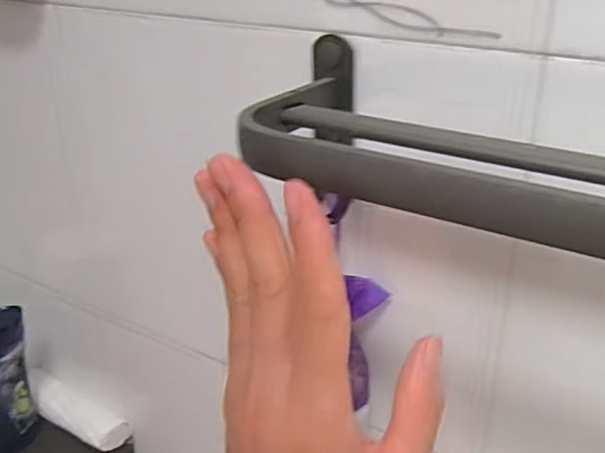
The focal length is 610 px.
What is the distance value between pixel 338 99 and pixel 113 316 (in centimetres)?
48.5

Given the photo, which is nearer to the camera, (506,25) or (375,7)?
(506,25)

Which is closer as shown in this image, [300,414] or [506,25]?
[300,414]

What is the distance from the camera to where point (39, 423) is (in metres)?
0.601

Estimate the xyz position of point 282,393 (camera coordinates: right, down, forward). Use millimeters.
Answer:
(-6, 62, 226)

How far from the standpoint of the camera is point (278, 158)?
0.241 metres

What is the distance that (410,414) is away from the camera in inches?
9.48

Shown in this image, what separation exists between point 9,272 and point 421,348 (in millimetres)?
542

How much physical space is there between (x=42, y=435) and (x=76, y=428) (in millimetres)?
36

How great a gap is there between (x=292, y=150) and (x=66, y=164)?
50.3 cm

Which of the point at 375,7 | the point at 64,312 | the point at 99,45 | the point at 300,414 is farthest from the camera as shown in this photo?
the point at 64,312

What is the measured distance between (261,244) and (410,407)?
3.50 inches

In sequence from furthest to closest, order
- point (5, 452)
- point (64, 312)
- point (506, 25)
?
point (64, 312), point (5, 452), point (506, 25)

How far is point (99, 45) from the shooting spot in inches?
18.52

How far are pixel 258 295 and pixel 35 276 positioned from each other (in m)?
0.505

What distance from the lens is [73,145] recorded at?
671mm

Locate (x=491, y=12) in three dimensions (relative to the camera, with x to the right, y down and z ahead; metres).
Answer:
(0.084, -0.094, 0.265)

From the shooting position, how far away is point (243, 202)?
0.743 feet

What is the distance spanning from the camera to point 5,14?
45.1cm

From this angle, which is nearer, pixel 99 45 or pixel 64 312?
pixel 99 45

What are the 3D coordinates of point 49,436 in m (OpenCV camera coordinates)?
(-0.236, 0.198, 0.595)

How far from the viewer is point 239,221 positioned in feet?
0.762

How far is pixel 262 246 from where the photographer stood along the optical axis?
228mm
